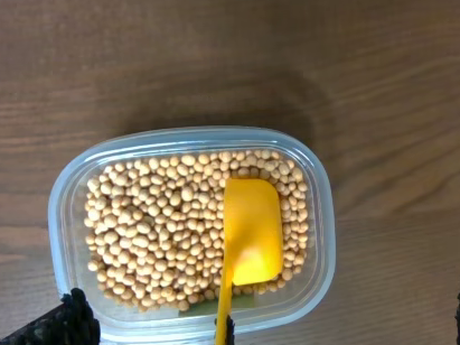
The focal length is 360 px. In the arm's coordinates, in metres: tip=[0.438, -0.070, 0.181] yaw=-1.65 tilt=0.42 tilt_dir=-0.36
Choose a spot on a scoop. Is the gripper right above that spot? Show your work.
Scoop: at (251, 210)
Going straight down, the gripper lands at: (239, 241)
Gap right in the picture ≈ 0.007 m
Gap up in the picture ≈ 0.018 m
Picture right, in the arm's axes = (cos(yaw), sin(yaw)) = (cos(-1.65), sin(-1.65)) = (-0.079, -0.997)
Picture up, in the arm's axes = (-sin(yaw), cos(yaw)) = (0.997, -0.079)
Move = gap right × picture right + gap up × picture up = 0.007 × (-0.079, -0.997) + 0.018 × (0.997, -0.079) = (0.017, -0.008) m
Target = tip + move = (0.438, -0.070) + (0.017, -0.008) = (0.455, -0.078) m
Distance to move = √(0.017² + (-0.008)²) = 0.019 m
Lined up (within 0.02 m)? 0.019 < 0.02, so yes
